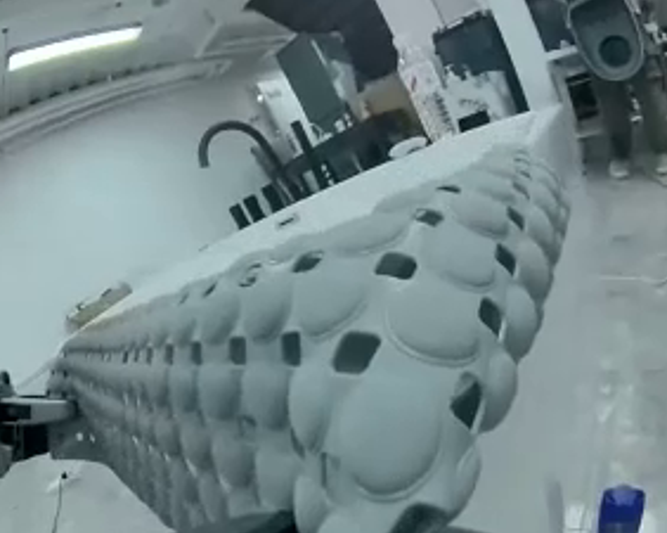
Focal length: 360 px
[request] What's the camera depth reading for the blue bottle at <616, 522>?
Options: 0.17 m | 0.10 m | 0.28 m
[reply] 0.28 m
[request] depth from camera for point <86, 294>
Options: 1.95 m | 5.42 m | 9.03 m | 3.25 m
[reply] 3.25 m
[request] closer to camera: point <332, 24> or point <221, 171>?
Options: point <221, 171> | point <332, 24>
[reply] point <332, 24>
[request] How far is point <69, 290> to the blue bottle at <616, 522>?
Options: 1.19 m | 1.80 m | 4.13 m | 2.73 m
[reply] 4.13 m
